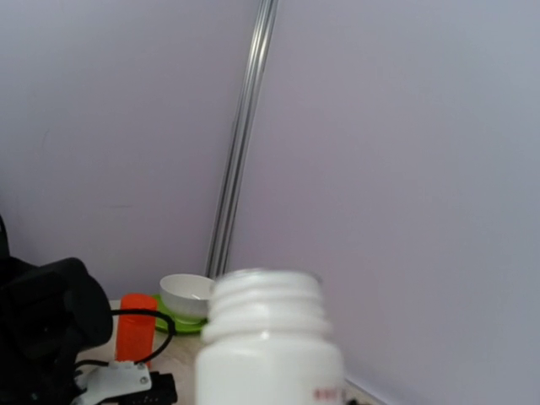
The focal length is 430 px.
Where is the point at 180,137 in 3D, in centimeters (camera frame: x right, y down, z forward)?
(-17.9, -13.6, 88.6)

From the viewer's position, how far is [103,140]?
0.775 meters

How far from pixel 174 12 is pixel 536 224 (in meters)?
0.734

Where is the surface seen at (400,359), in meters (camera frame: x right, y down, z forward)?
(0.216, 0.252, 0.650)

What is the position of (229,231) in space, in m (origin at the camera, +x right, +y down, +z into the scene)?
(-0.084, 0.067, 1.004)

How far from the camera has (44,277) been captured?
0.927 feet

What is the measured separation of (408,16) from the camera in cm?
67.7

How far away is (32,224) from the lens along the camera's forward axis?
0.717 meters

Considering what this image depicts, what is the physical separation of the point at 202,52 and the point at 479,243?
0.646m

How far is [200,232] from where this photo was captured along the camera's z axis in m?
0.984

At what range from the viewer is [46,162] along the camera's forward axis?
2.336ft

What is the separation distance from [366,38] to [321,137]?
0.667ft

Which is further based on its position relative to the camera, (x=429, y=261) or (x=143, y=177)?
(x=143, y=177)

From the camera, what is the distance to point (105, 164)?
2.588 ft

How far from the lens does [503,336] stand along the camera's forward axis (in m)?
0.535

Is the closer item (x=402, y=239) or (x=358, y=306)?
(x=402, y=239)

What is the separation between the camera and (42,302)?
284 millimetres

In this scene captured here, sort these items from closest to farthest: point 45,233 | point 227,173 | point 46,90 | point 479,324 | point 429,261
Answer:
point 479,324, point 429,261, point 46,90, point 45,233, point 227,173

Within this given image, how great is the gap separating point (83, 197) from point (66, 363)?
0.535 m

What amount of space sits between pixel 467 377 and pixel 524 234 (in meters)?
0.221

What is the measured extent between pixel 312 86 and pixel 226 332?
0.800 metres

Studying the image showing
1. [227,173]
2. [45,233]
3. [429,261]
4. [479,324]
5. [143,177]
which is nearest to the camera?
[479,324]

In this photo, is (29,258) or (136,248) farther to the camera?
(136,248)
